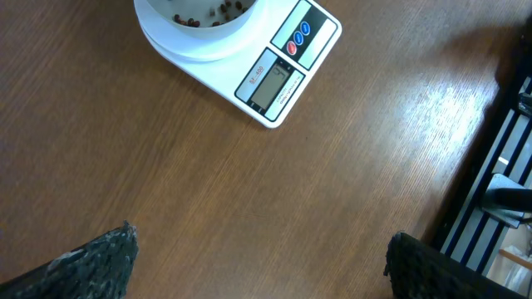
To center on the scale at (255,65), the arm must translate left.
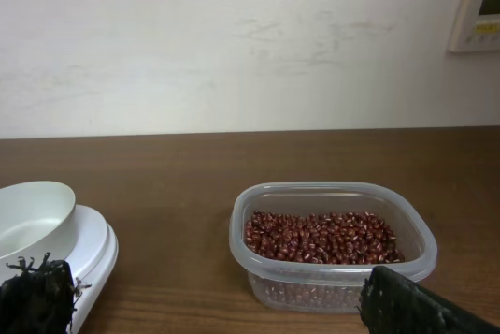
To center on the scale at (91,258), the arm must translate left.
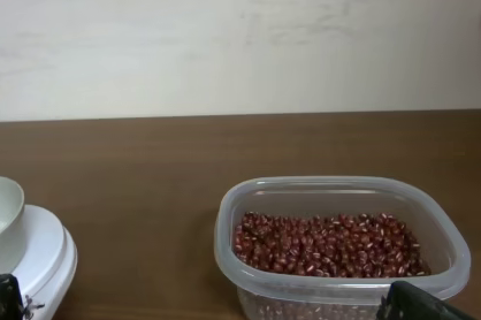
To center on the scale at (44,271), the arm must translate left.
